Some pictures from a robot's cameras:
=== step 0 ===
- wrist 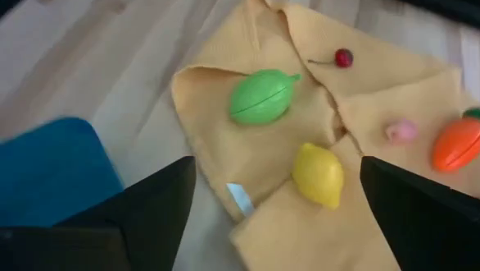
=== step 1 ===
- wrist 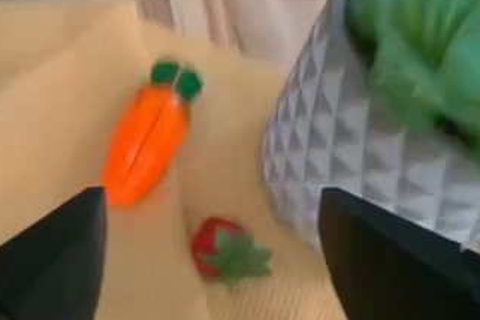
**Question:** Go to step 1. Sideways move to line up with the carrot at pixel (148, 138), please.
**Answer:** To be in line with the carrot at pixel (148, 138), the fingertips should slide 2.8cm to the left.

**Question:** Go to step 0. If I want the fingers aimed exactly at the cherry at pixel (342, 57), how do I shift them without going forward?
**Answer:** Aiming the tool tip at the cherry at pixel (342, 57) without moving forward requires 8.6cm to the right and 1.6cm up.

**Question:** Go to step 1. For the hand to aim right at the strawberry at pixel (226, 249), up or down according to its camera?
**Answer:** To line up on the strawberry at pixel (226, 249), the camera view shows the gripper should go down.

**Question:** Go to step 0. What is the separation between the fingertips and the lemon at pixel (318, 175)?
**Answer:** The Euclidean distance from the gripper fingertips to the lemon at pixel (318, 175) is 12.3cm.

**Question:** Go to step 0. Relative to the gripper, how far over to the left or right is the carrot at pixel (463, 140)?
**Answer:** The side offset from the fingertips to the carrot at pixel (463, 140) works out to 19.4cm to the right.

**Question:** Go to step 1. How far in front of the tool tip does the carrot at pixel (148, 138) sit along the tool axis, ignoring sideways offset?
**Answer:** The approach-axis offset between the TCP and the carrot at pixel (148, 138) is 14.7cm.

